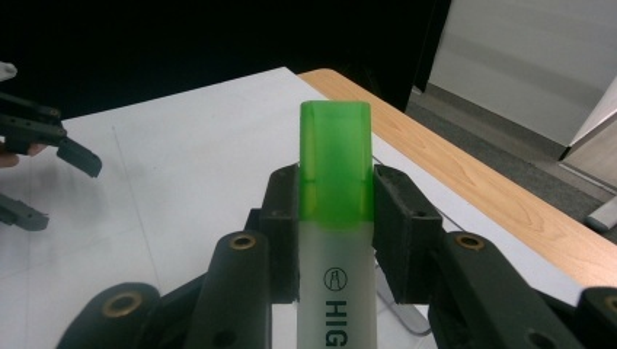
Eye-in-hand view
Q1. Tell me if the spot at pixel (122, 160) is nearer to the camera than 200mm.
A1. no

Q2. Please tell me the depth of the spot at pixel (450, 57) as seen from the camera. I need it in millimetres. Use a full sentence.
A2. Looking through the camera, the spot at pixel (450, 57) is about 1784mm away.

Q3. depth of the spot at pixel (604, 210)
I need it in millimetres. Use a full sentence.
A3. The estimated depth of the spot at pixel (604, 210) from the camera is 1194mm.

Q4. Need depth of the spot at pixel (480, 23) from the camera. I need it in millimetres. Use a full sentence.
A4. The camera sees the spot at pixel (480, 23) at a depth of 1578mm.

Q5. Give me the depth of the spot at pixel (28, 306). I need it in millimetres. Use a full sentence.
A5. Along the camera's viewing axis, the spot at pixel (28, 306) is 244mm out.

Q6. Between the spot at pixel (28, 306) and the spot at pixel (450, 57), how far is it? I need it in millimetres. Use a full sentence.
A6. From the spot at pixel (450, 57) to the spot at pixel (28, 306) it is 2001mm.

